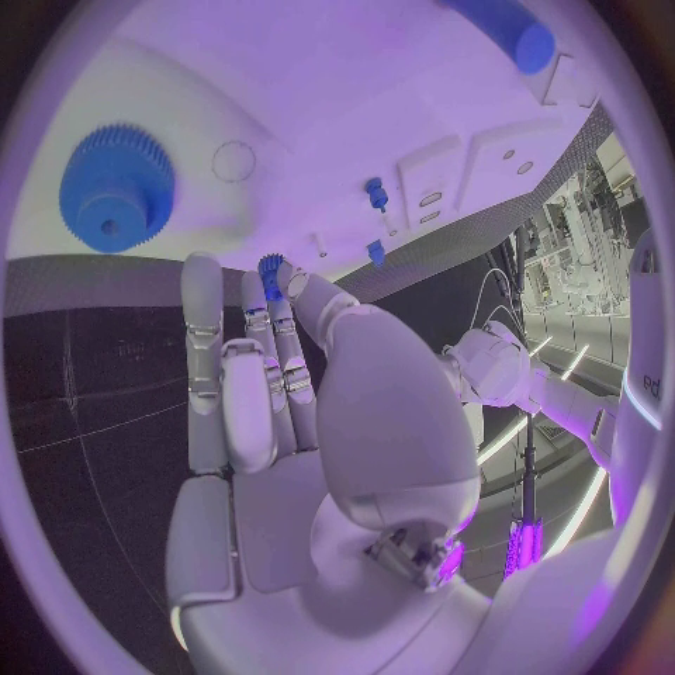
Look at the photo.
Prompt: depth check: the spot at (333, 148) beyond the spot at (231, 151)?
Response: yes

Prompt: Could you check if the spot at (435, 144) is closer to the camera than 4.1 cm?
Response: no

Prompt: How much distance separates the camera from the spot at (307, 128) (centimetres)? No need to be exact.
Response: 7 cm

Prompt: What is the distance between the spot at (435, 144) and the spot at (380, 220), measured point to point (centimetres)? No need to be exact.
Response: 9 cm

Prompt: Measure how far the spot at (409, 218) and the spot at (333, 148) are from each other. Measure in centimetres. No need to be exact.
Response: 12 cm

Prompt: How far is the spot at (193, 201) from where the picture was taken (centimetres)? No need to be exact.
Response: 8 cm

Prompt: Tell me how far it is between the spot at (307, 128) and the spot at (193, 201). Measure in centimetres. No need to be exact.
Response: 7 cm

